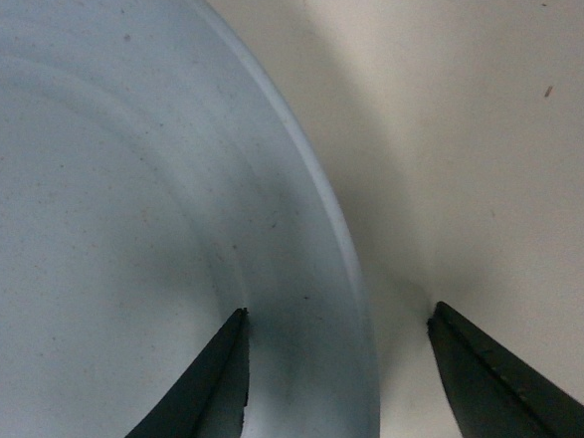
Comparing the light blue plate at pixel x=92, y=201 and point x=182, y=407, the more distant object is the light blue plate at pixel x=92, y=201.
Comparing point x=168, y=404 and the pale desk at pixel x=488, y=130, the more distant object is the pale desk at pixel x=488, y=130.
Comparing point x=190, y=367 and point x=24, y=242, the more distant object is point x=24, y=242.
In camera coordinates, point x=81, y=200 has a depth of 4.2 inches.
Seen from the camera, point x=257, y=25 lies at a depth of 4.0 inches.
The estimated depth of point x=271, y=206 from the camera is 3.5 inches.
The pale desk at pixel x=488, y=130 and the light blue plate at pixel x=92, y=201 are 4.1 inches apart.
